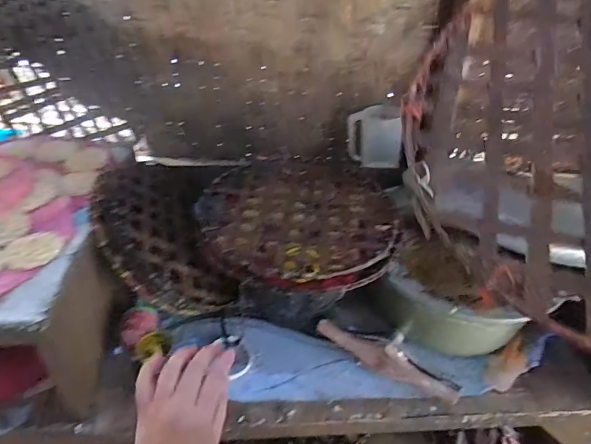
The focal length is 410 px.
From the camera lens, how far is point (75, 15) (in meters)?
0.976

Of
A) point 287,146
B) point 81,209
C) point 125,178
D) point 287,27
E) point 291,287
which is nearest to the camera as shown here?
point 291,287

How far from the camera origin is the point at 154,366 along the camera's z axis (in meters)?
0.405

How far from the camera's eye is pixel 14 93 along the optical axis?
1080mm

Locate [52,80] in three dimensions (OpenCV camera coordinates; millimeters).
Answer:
(-623, -362, 1058)

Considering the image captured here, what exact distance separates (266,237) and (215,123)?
538mm

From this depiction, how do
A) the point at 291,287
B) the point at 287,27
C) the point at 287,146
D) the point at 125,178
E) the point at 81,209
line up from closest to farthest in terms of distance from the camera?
the point at 291,287, the point at 81,209, the point at 125,178, the point at 287,27, the point at 287,146

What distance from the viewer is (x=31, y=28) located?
99.3cm

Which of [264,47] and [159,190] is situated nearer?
[159,190]

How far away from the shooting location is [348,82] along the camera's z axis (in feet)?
3.526

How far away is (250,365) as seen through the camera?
784mm

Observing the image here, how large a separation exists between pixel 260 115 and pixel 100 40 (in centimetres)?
42.8

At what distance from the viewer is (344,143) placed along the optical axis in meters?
1.149

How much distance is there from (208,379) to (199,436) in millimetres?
50

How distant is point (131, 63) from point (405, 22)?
2.236ft

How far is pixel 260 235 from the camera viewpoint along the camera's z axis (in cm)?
73.8

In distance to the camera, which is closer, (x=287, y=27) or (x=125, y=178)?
(x=125, y=178)

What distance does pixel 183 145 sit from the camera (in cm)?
118.3

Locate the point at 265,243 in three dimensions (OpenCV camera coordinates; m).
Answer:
(-0.053, 0.038, 0.737)

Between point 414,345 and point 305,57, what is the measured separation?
72.4cm

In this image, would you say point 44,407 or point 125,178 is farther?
point 125,178

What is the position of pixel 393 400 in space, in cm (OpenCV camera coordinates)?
(17.2, 31.2, 72.4)

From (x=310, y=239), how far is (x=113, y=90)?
71.1cm
